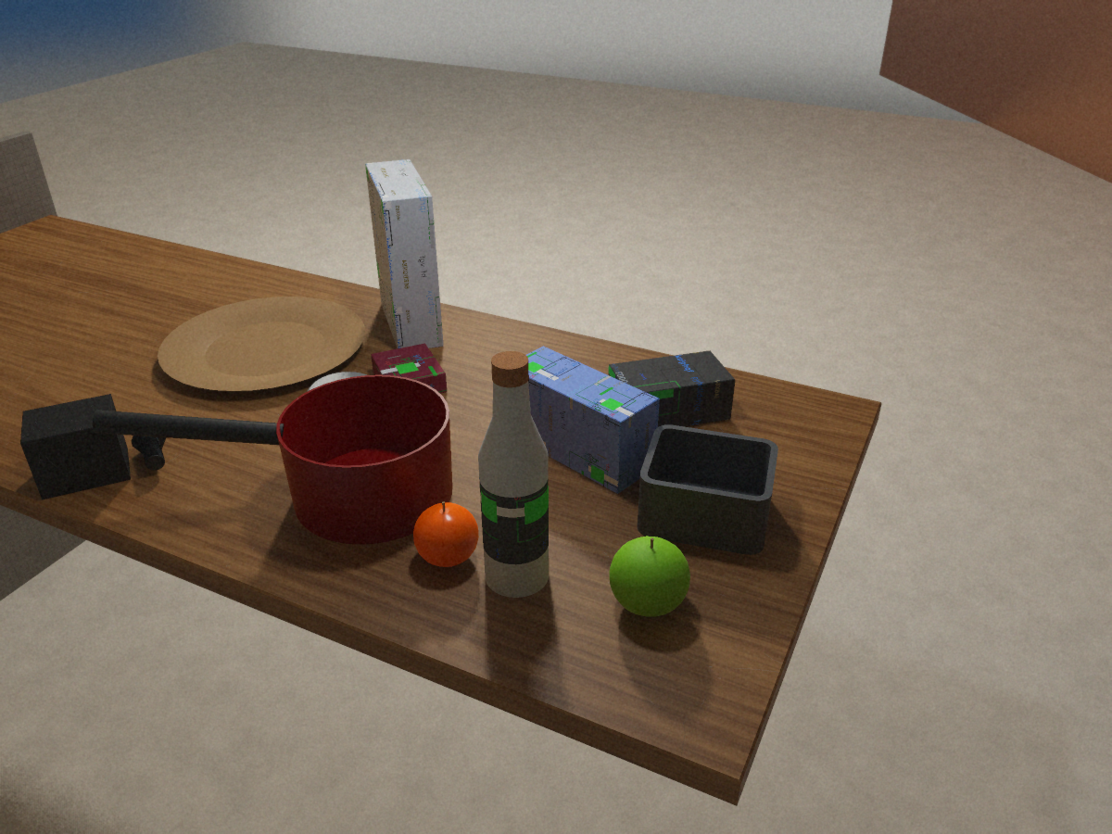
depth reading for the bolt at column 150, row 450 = 99.3 centimetres
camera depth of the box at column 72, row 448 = 94.5 centimetres
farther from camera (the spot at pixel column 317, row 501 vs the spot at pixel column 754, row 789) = The spot at pixel column 754, row 789
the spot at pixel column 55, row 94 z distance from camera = 513.9 centimetres
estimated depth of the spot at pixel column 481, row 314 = 132.3 centimetres
